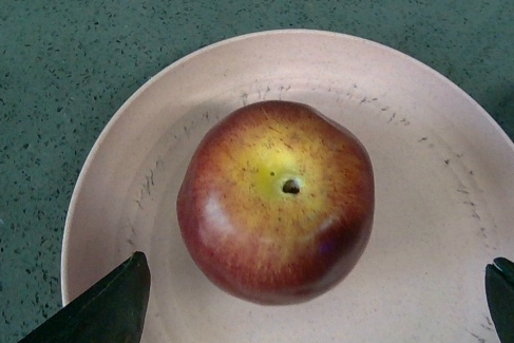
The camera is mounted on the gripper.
Q: Out of reach or not: with a 3 in straight-line reach from the fingertips, is the plate at (436, 241) out of reach? Format: JSON
A: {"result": true}
Q: Would a robot that picked up the apple and carried it to the plate at (436, 241) need to move it farther from the camera or closer to the camera? Format: JSON
A: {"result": "farther"}
Q: For the plate at (436, 241) to end up at the apple, does it shift right or left? Format: JSON
A: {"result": "left"}
